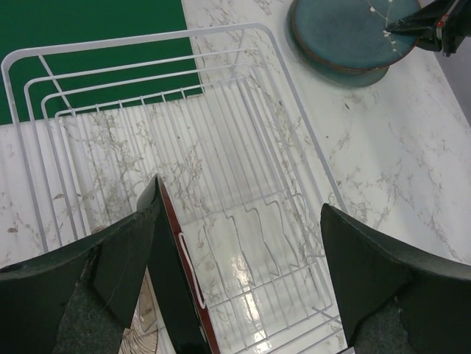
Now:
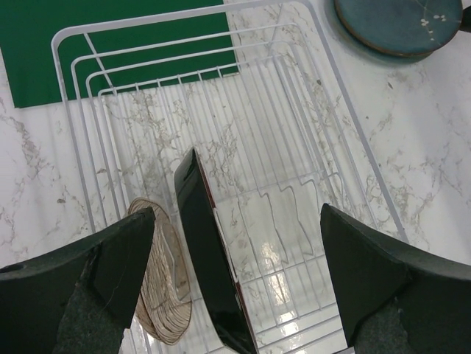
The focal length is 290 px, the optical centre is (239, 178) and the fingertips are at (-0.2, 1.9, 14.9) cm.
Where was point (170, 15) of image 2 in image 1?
[132, 39]
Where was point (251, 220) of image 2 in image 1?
[218, 241]
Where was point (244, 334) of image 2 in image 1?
out of view
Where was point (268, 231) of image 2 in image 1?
[235, 252]
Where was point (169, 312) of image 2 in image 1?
[134, 344]
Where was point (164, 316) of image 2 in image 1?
[128, 349]
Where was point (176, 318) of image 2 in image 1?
[141, 350]
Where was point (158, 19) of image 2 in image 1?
[119, 43]
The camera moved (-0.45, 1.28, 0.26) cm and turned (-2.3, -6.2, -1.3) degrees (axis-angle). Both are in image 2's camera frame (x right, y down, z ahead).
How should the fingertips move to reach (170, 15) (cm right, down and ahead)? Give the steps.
In image 1: (132, 39)
Lens distortion: small, but there's too little parallax to triangulate reliably
Depth by eye ≈ 31.6 cm
Right of the camera ≈ -7.7 cm
Down from the camera ≈ -18.0 cm
Offset = (right, down, depth) - fingertips = (-7.7, -18.0, 31.6) - (-0.2, 1.9, 14.9) = (-7.5, -19.9, 16.7) cm
Would the fingertips close on that exact spot? no
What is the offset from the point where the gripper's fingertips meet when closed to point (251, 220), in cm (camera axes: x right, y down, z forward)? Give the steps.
In image 1: (218, 241)
Lens distortion: small
Without the rotation = (218, 241) rotated by (2.3, 6.2, 1.3) degrees = (248, 229)
Shift in y = 229 - 220 = 9 px, too small to triangulate
Depth by eye ≈ 40.1 cm
Right of the camera = (x - centre x) × depth / focal length = (251 - 239) × 40.1 / 290 = 1.7 cm
Down from the camera = (y - centre y) × depth / focal length = (220 - 178) × 40.1 / 290 = 5.8 cm
Offset = (right, down, depth) - fingertips = (1.7, 5.8, 40.1) - (-0.2, 1.9, 14.9) = (1.9, 3.9, 25.2) cm
Would the fingertips close on that exact spot? no
